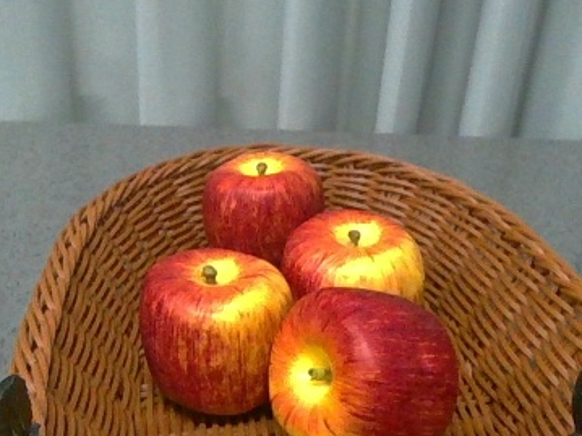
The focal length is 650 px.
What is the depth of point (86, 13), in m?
0.65
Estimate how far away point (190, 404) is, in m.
0.28
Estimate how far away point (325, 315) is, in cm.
23.7
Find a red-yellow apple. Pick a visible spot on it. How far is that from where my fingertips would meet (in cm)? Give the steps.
Where the fingertips would meet: pixel (288, 382), depth ≈ 10.2 cm
Red-yellow apple: pixel (363, 378), depth ≈ 22.0 cm
Forward = object depth − fingertip depth = 22.0 − 10.2 = 11.8 cm
Right of the fingertips ≈ 3.6 cm
Down from the fingertips ≈ 2.3 cm
Total distance = √(forward² + right² + down²) = √(11.8² + 3.6² + 2.3²) = 12.5 cm
